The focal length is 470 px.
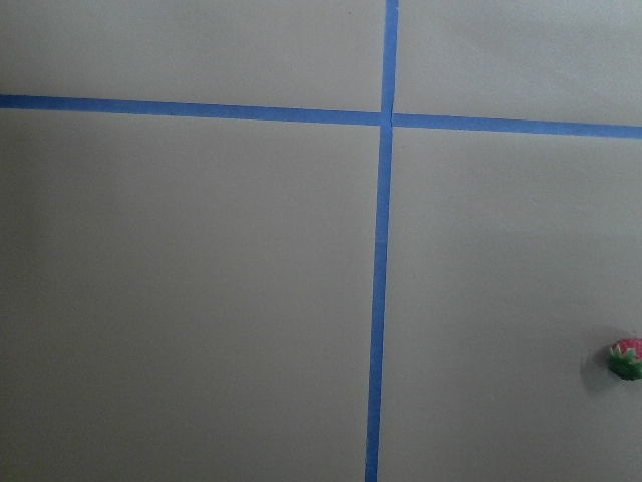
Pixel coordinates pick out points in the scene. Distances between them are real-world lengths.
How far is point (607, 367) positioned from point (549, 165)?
16.7 centimetres

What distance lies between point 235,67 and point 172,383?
0.244 m

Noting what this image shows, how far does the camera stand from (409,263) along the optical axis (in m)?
0.361

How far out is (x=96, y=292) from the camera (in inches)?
13.92

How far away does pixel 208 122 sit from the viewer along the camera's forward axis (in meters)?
0.351

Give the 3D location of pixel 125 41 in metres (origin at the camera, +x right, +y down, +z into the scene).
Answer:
(-0.146, -0.150, 0.346)

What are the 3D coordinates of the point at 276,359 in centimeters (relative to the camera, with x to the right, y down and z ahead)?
(-3.5, 9.0, 36.0)

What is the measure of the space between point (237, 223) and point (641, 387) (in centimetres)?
34.7

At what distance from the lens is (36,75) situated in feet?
1.131

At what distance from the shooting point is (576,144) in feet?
1.186

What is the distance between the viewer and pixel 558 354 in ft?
1.208

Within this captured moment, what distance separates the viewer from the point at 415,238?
0.360 metres

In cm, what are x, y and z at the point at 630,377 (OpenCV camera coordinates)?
(23.1, 10.0, 34.7)

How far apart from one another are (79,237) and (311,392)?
21.2 cm

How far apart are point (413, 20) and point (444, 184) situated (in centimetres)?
12.6

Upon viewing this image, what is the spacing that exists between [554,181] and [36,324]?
412mm

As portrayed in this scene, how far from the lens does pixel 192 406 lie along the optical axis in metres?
0.360

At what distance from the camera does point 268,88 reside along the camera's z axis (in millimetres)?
351
